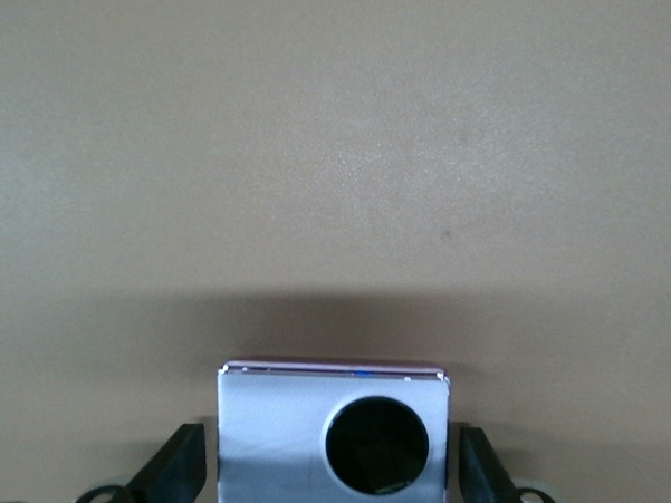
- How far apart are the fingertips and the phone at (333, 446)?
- The phone at (333, 446) lies roughly 3.2 centimetres from the fingertips.
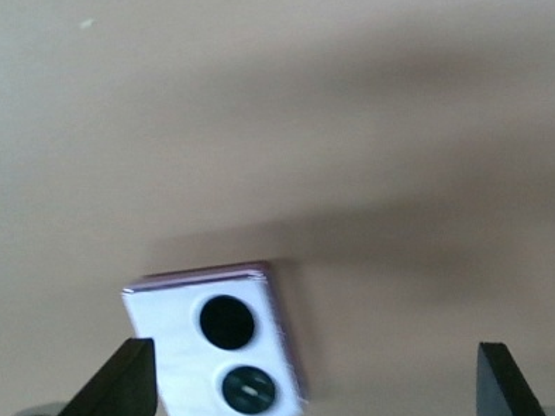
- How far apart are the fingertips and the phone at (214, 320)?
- The phone at (214, 320) lies roughly 12.3 centimetres from the fingertips.
